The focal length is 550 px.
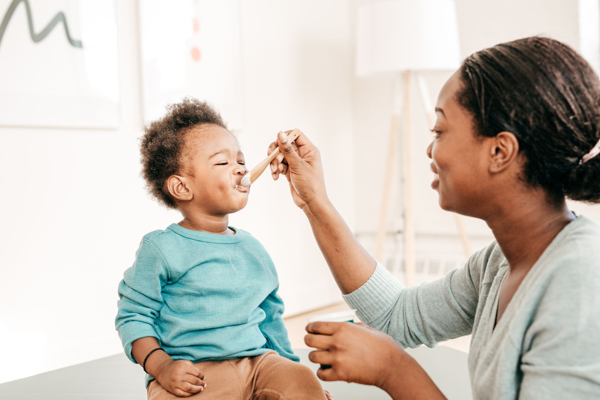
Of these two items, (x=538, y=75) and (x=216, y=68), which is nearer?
(x=538, y=75)

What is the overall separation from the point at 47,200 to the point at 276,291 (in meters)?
1.38

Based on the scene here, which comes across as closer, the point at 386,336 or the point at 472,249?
the point at 386,336

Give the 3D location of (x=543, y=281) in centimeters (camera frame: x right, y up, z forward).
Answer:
(33, -11, 74)

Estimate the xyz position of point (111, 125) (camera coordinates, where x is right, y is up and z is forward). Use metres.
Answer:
(-0.82, 0.32, 2.39)

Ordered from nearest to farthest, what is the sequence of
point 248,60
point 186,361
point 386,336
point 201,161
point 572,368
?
point 572,368
point 386,336
point 186,361
point 201,161
point 248,60

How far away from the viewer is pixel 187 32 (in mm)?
2684

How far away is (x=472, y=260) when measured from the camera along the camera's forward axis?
109cm

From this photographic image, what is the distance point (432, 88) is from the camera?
3439mm

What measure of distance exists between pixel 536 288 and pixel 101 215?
2050 millimetres

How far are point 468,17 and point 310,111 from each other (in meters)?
1.09

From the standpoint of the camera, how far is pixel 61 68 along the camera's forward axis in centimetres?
222

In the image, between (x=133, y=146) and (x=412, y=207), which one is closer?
(x=133, y=146)

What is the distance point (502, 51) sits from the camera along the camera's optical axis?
0.84m

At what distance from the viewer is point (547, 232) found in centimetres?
84

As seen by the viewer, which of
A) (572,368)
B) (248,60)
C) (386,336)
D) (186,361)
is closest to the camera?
(572,368)

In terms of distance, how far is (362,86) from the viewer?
12.4ft

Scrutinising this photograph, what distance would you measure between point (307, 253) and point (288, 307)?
381 millimetres

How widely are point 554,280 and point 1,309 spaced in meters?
2.06

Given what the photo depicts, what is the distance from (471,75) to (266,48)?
95.7 inches

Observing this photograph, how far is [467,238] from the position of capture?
326cm

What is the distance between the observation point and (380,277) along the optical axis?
118 cm

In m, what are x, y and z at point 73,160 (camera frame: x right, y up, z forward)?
(-0.94, 0.17, 2.30)
